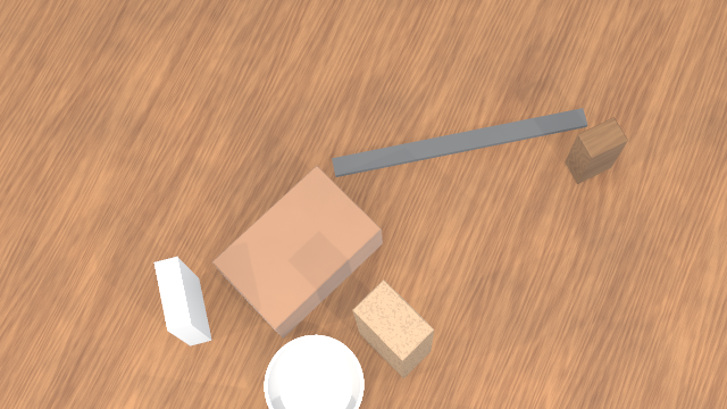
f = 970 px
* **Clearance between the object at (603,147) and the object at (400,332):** 18 centimeters
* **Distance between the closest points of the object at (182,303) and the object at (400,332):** 12 centimeters
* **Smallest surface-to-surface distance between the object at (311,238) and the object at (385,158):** 1 centimeter
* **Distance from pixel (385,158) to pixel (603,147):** 18 centimeters
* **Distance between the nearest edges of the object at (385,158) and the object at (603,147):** 2 centimeters
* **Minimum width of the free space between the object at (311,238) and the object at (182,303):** 2 centimeters
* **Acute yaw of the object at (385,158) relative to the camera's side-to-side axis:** 11 deg
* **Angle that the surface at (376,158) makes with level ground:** 0 deg
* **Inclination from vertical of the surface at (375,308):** 90 deg
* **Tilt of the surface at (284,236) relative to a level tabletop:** 0 deg
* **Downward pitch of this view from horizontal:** 73 deg
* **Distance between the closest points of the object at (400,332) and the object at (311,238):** 4 centimeters
